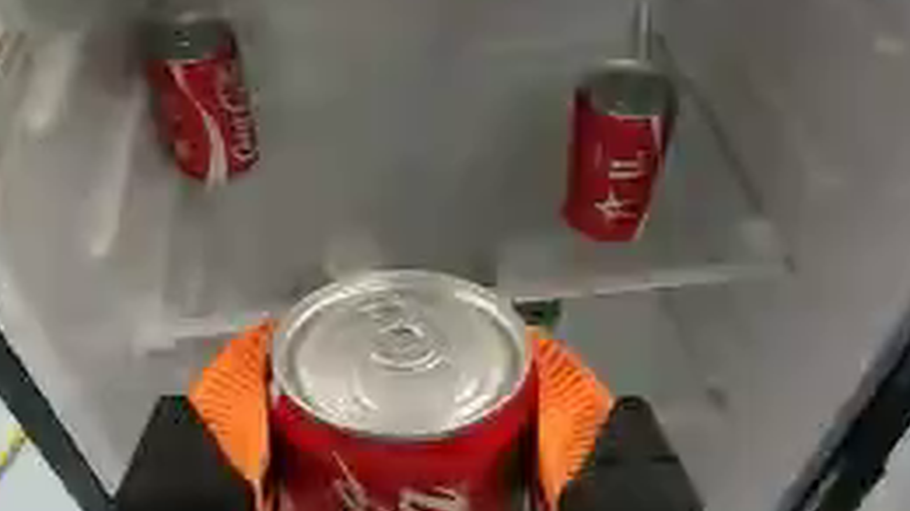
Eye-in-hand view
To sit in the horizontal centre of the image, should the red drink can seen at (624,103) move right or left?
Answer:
left
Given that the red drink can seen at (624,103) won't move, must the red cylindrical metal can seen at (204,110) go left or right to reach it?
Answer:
right
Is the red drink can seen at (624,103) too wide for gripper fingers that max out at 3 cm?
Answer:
Yes
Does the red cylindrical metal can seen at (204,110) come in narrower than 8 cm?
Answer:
Yes
